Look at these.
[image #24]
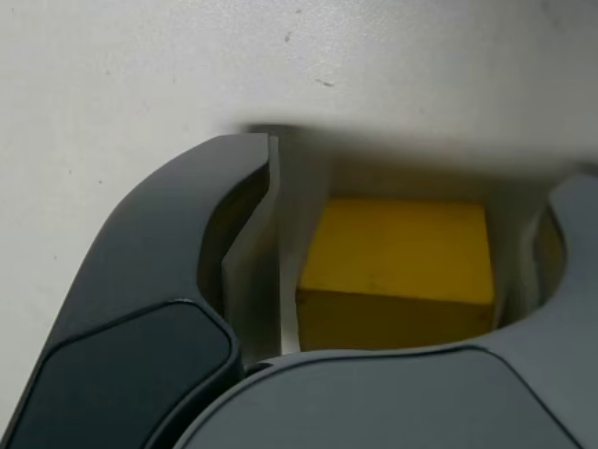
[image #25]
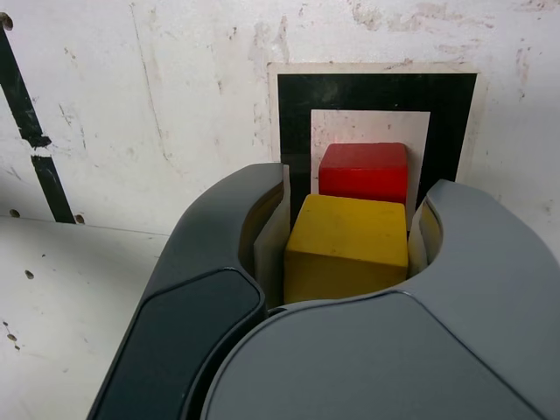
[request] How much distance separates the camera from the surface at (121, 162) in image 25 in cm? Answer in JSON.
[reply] {"value_cm": 23.3}
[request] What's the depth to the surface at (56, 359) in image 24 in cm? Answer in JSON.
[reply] {"value_cm": 6.9}
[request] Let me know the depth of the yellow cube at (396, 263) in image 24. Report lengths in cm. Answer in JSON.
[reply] {"value_cm": 11.7}
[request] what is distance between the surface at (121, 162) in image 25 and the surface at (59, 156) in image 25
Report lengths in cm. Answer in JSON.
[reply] {"value_cm": 5.1}
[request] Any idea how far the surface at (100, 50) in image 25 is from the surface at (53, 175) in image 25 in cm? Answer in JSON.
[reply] {"value_cm": 10.7}
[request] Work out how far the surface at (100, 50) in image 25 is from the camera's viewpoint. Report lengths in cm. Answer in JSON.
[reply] {"value_cm": 19.9}
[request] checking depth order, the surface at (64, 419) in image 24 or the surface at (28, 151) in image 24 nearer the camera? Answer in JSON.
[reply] {"value": "surface at (64, 419) in image 24"}
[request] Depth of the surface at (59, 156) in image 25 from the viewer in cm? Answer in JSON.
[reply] {"value_cm": 24.3}
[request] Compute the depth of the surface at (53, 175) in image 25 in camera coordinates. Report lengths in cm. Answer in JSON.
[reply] {"value_cm": 25.3}
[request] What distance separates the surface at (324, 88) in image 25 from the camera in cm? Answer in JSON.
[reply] {"value_cm": 18.0}
